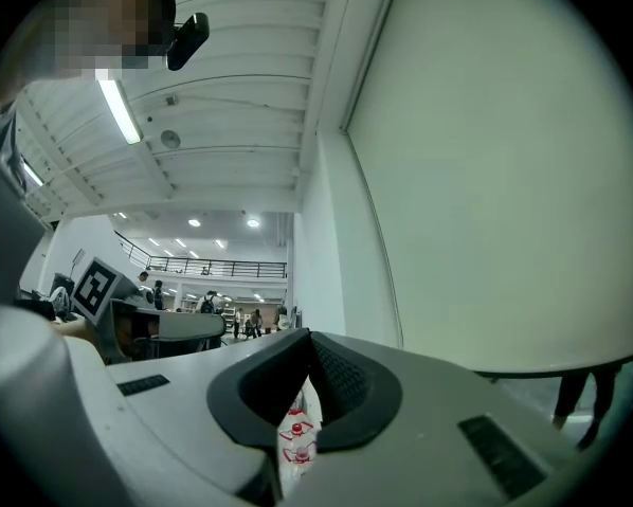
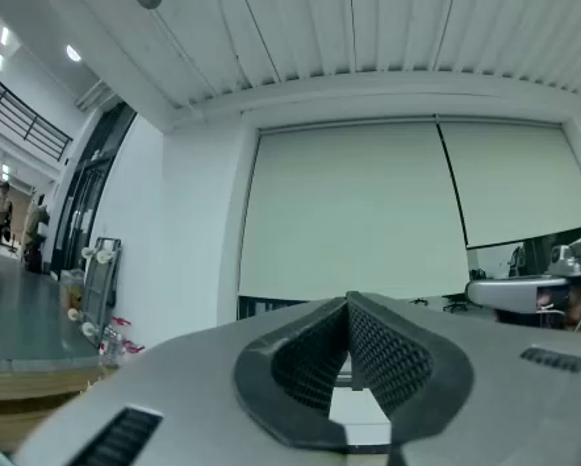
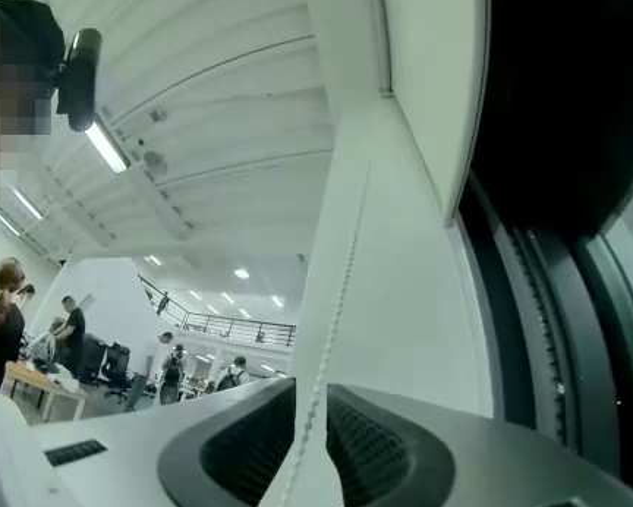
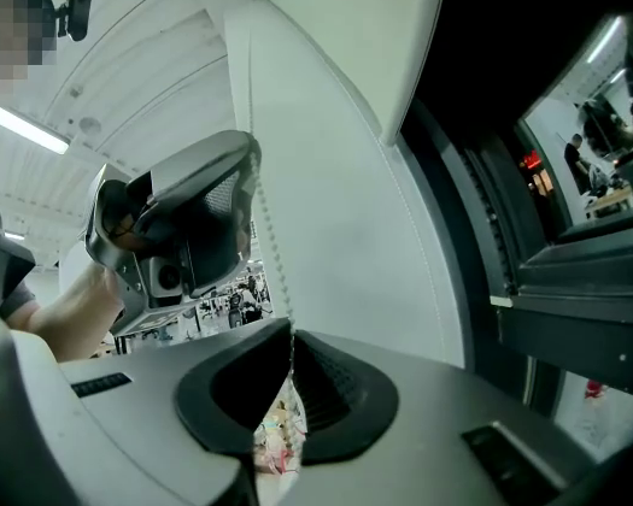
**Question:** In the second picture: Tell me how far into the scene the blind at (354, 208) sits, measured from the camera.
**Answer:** From where the picture was taken, the blind at (354, 208) is about 1382 mm away.

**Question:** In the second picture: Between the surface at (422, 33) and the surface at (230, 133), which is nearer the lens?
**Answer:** The nearer to the camera, of the surface at (230, 133) and the surface at (422, 33), is the surface at (422, 33).

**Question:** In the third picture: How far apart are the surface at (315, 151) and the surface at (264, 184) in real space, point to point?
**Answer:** A straight line from the surface at (315, 151) to the surface at (264, 184) would be 509 mm long.

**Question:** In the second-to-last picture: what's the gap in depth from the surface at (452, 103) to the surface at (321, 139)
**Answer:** The camera's distance to the surface at (321, 139) is greater than its distance to the surface at (452, 103) by 1155 mm.

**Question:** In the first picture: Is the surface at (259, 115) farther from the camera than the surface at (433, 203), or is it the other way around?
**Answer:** Ranking the surface at (259, 115) and the surface at (433, 203) by depth, the farther comes out as the surface at (259, 115).

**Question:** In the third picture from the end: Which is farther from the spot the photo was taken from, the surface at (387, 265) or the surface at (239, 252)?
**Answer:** Looking at the surface at (387, 265) and the surface at (239, 252), the one further back is the surface at (239, 252).

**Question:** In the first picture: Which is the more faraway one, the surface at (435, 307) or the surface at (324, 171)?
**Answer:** Of the surface at (435, 307) and the surface at (324, 171), the one sitting further away is the surface at (324, 171).

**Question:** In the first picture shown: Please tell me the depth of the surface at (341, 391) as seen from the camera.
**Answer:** The surface at (341, 391) lies at roughly 72 mm from the camera.

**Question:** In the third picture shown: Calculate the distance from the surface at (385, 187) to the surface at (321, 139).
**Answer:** The direct distance between the surface at (385, 187) and the surface at (321, 139) works out to 1145 mm.

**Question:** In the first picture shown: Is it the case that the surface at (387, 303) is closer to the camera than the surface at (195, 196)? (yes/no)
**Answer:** yes

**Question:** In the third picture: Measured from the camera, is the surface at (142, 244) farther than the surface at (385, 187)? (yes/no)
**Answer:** yes

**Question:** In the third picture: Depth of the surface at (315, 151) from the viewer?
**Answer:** The picture puts the surface at (315, 151) at a depth of 1464 mm.

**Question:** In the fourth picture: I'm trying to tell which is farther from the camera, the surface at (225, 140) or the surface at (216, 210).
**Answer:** Of the two, the surface at (225, 140) and the surface at (216, 210), the farther is the surface at (216, 210).

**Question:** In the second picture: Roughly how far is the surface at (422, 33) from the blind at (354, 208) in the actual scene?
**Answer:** From the surface at (422, 33) to the blind at (354, 208) it is 1483 mm.

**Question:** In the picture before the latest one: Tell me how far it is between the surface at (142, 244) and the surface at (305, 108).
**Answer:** The surface at (142, 244) and the surface at (305, 108) are 2524 mm apart.

